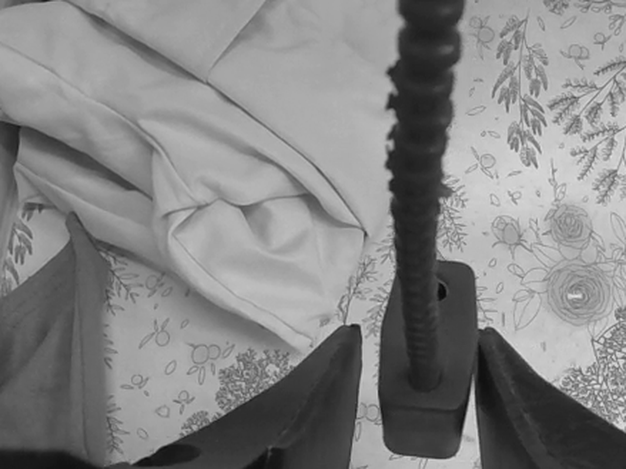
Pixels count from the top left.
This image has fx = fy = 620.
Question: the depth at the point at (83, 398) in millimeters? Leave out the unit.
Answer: 338

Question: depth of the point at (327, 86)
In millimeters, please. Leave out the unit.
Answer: 333

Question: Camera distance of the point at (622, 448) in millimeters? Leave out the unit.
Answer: 70

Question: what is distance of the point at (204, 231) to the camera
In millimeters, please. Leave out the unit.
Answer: 311

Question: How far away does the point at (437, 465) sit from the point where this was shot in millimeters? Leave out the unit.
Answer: 330

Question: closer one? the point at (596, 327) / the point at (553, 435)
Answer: point at (553, 435)

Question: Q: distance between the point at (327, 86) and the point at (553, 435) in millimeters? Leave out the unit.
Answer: 279

